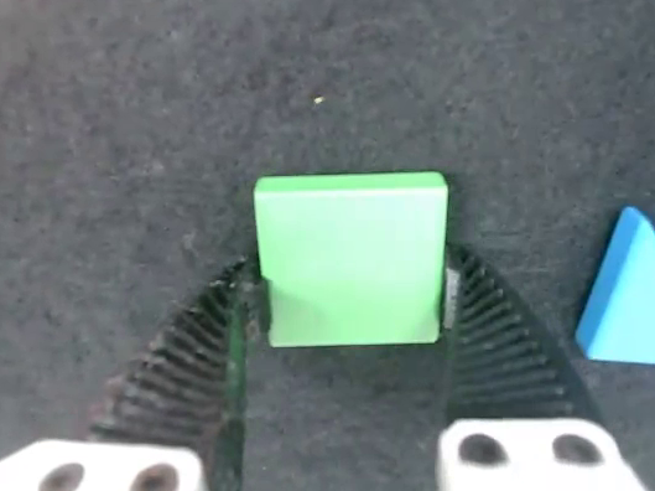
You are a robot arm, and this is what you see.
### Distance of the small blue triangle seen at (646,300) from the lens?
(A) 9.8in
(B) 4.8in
B

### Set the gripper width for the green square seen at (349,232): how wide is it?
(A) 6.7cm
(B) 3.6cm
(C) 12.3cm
B

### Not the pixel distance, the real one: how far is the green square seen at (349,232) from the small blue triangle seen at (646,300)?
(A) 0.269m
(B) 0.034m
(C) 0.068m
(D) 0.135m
C

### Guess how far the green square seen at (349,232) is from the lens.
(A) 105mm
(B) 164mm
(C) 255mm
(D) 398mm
A

